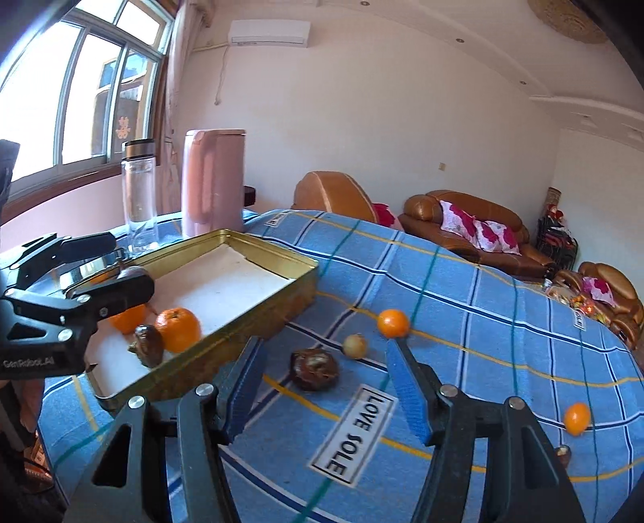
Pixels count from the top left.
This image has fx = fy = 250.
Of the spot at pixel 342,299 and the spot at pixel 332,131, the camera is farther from the spot at pixel 332,131.
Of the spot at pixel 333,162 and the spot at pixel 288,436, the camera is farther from the spot at pixel 333,162.
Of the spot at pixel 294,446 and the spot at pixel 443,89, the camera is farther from the spot at pixel 443,89.
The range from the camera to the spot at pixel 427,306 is 32.4 cm.
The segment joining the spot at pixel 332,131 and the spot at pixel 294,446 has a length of 255.6 cm.
